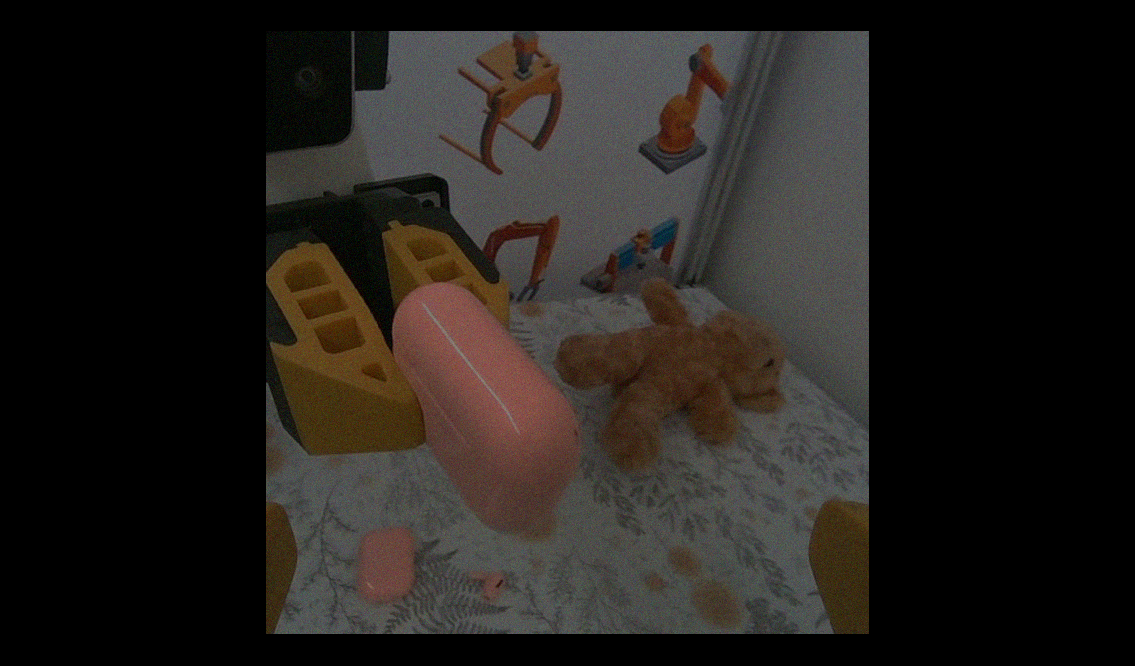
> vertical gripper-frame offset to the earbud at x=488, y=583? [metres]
0.286 down
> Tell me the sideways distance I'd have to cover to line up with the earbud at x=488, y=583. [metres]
0.051 to the left
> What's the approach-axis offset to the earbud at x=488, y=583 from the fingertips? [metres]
0.216
